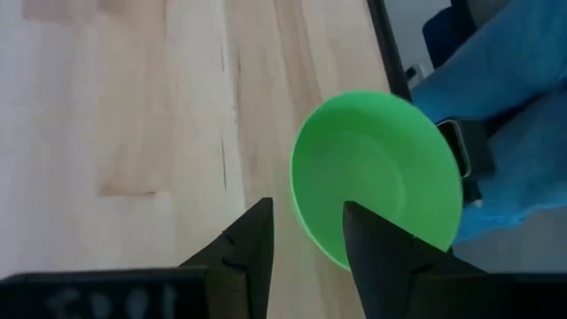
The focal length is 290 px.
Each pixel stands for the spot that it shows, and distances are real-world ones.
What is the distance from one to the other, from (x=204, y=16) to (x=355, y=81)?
13.6 centimetres

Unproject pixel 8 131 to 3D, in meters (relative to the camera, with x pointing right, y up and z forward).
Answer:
(-0.165, 0.018, 0.169)

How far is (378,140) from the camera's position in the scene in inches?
9.01

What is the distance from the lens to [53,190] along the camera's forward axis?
167 millimetres

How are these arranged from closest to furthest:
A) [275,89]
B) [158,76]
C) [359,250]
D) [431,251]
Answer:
[431,251]
[359,250]
[158,76]
[275,89]

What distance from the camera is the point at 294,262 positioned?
7.70 inches

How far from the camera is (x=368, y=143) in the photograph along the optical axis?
23.1cm

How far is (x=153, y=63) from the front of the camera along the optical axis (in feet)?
0.672

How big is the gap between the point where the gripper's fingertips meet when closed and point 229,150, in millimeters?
110

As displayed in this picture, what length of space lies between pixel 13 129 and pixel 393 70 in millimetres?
284

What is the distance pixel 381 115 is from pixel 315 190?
73mm

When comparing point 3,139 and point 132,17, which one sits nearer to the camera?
point 3,139

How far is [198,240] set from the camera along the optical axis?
0.182m

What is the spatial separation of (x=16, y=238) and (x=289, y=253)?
0.157m

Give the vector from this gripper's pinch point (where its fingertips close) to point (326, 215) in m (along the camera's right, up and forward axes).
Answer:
(0.019, -0.020, 0.098)

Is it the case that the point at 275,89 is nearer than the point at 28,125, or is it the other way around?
the point at 28,125

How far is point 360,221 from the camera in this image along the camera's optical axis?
0.088 m

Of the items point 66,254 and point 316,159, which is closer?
point 66,254

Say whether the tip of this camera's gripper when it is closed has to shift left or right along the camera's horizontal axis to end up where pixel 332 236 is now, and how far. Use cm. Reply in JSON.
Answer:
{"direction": "right", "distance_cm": 2.3}

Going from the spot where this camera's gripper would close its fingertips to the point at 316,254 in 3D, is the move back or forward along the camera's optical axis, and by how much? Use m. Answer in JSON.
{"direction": "forward", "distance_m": 0.092}

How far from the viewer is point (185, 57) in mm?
213

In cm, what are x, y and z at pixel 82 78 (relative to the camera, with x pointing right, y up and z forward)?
(-13.5, 5.6, 18.9)

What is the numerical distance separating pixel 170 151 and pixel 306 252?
0.380 ft

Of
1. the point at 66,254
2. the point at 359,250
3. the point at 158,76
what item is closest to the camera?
the point at 359,250

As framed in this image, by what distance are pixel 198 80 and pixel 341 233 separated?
0.153 metres

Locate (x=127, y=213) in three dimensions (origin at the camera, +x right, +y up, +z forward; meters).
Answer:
(-0.097, -0.031, 0.175)

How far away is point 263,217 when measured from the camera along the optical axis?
88 mm
